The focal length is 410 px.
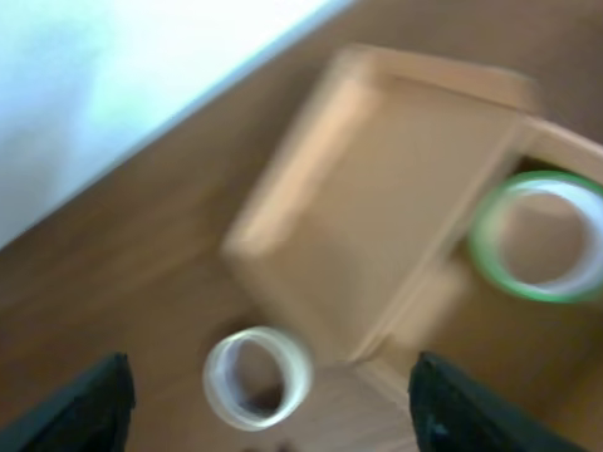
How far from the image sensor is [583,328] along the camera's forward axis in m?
0.326

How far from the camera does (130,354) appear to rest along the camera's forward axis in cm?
46.7

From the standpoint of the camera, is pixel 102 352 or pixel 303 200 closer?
pixel 303 200

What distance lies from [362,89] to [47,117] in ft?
0.961

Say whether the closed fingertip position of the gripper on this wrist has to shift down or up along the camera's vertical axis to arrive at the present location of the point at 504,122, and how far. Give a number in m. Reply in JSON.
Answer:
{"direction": "up", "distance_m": 0.101}

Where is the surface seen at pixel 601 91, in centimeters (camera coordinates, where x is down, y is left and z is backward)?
(-10.5, -23.3, -33.0)

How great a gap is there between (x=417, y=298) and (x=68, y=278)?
16.74 inches

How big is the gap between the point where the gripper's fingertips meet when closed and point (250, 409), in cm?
34.8

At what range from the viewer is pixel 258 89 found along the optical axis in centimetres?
42.9

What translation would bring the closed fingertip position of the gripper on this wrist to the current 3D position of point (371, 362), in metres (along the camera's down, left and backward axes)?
(0.064, -0.056, -0.200)

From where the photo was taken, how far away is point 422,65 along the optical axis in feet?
1.024

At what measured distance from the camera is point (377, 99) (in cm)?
35.6

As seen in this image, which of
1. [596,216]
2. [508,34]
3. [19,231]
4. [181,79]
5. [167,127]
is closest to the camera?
[596,216]

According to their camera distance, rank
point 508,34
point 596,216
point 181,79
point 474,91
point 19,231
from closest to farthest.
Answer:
point 474,91 → point 596,216 → point 508,34 → point 181,79 → point 19,231

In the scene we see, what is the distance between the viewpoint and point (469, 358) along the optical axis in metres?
0.350

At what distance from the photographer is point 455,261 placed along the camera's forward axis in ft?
1.177

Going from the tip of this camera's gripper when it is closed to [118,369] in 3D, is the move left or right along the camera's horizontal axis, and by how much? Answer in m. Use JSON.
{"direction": "left", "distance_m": 0.032}

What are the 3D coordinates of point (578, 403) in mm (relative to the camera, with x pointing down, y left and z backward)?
(126, -196, -299)

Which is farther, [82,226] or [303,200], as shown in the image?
[82,226]

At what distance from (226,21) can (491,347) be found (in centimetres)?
36.4

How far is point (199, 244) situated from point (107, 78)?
0.187 m

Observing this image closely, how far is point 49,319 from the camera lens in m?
0.512

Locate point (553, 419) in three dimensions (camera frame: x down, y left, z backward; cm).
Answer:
(14.5, -18.8, -31.4)

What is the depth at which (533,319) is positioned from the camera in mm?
337

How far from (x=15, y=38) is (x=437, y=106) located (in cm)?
31.3

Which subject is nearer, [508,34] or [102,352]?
[508,34]

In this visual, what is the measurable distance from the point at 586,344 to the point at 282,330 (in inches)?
9.94
